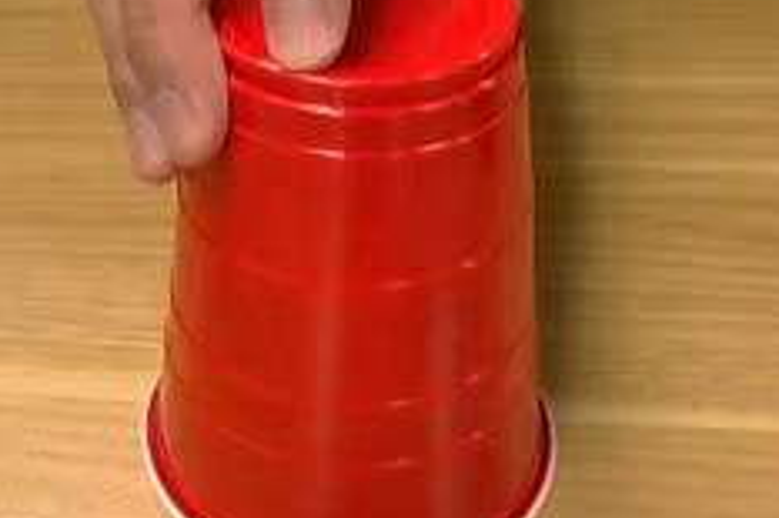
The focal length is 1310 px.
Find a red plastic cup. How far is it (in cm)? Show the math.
Location: (349, 439)
Edges: (173, 279), (533, 252)
Span in the image = sqrt((533 - 173)^2 + (279 - 252)^2) = 361 px
True span ≈ 7.2 cm
Distance = focal length * true span / span in the image = 1310 * 7.2 / 361 = 26.1 cm
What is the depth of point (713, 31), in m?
0.472
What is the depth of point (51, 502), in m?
0.291
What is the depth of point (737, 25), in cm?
47.7
